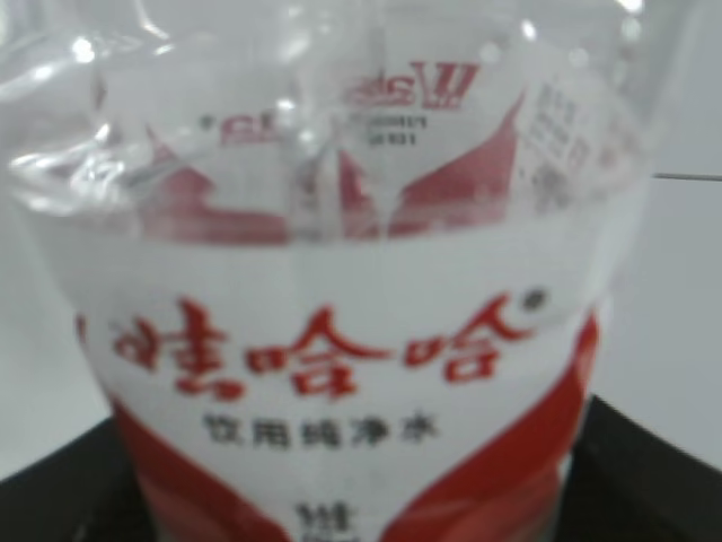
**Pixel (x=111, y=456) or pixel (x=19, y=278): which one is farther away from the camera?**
Pixel (x=19, y=278).

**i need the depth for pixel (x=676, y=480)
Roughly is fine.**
65 mm.

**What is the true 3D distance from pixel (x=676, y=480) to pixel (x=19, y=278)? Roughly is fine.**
305 mm.

